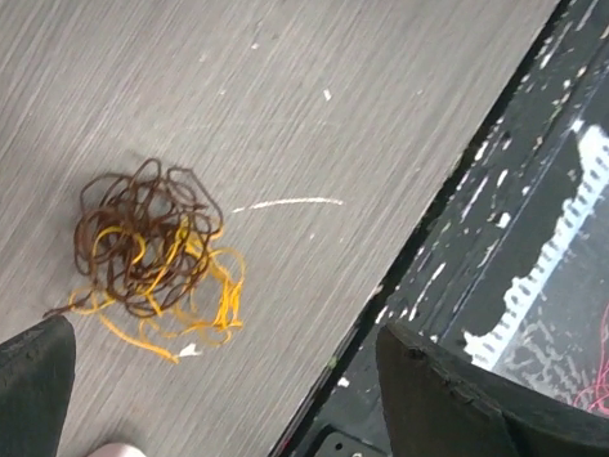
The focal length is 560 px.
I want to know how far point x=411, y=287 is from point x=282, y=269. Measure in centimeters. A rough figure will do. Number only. 11
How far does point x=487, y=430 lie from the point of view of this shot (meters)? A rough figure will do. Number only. 0.09
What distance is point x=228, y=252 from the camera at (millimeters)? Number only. 360
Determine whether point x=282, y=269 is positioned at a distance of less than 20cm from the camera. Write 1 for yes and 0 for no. 0
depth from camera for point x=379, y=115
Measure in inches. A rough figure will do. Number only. 15
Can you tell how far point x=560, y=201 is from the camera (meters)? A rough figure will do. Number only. 0.48
